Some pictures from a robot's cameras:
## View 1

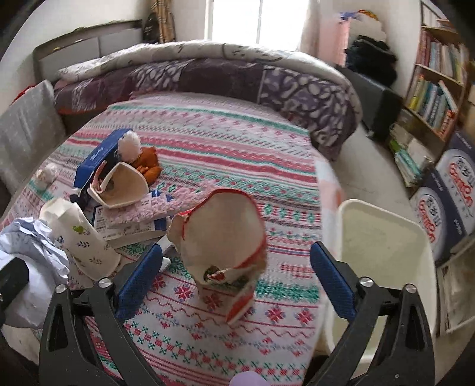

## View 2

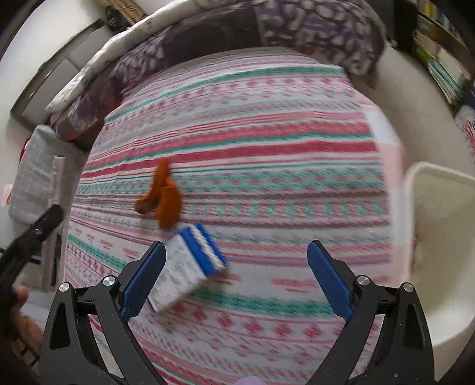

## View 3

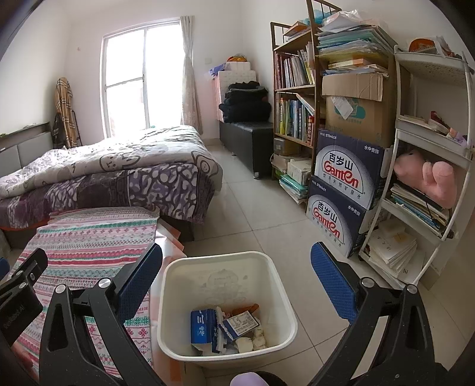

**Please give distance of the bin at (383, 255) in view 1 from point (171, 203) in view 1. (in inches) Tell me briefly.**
Approximately 13.2 inches.

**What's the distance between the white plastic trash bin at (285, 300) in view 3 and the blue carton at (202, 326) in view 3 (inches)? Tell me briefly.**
It comes to 10.3 inches.

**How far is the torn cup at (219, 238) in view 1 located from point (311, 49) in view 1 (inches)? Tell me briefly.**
Looks like 101.4 inches.

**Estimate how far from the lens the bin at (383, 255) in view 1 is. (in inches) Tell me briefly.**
Estimated at 8.9 inches.

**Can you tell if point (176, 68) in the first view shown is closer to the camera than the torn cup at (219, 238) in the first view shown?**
No

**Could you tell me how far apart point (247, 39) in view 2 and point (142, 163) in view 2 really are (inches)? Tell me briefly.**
Just about 14.3 inches.

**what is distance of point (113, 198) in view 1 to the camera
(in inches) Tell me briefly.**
Somewhere near 6.2 inches.

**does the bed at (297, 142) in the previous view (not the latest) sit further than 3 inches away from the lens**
Yes

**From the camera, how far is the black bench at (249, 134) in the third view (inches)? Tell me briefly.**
Approximately 50.8 inches.

